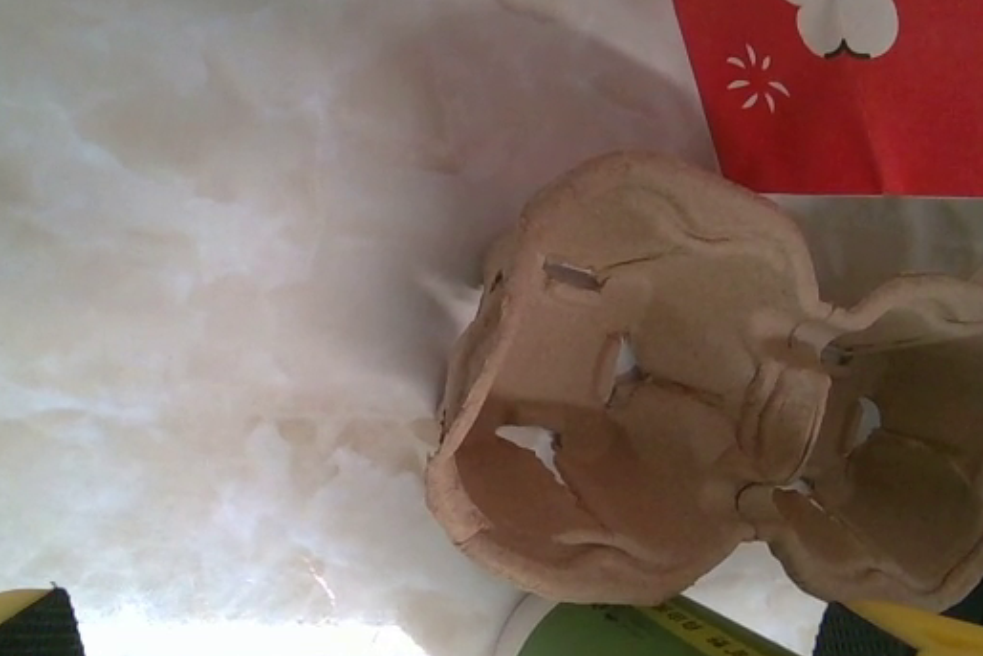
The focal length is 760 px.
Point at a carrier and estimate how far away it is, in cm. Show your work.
Position in the image: (702, 410)
Edges: (680, 591), (808, 250)
Span in the image = √((808 − 680)² + (591 − 250)²) = 364 px
Physical span ≈ 9.1 cm
Distance = focal length × physical span / span in the image = 760 × 9.1 / 364 = 19.0 cm
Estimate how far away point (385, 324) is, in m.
0.191
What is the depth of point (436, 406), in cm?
20.2
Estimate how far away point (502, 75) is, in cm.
19.2
